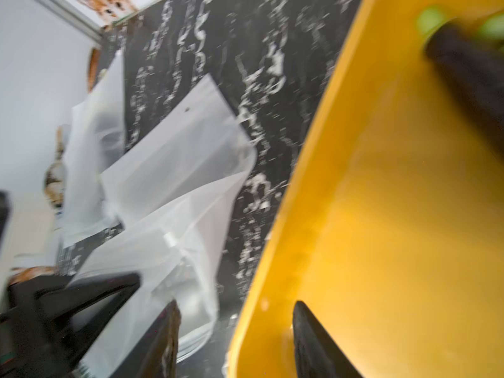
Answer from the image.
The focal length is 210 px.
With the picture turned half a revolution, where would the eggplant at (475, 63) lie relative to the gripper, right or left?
left

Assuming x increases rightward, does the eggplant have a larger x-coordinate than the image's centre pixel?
yes

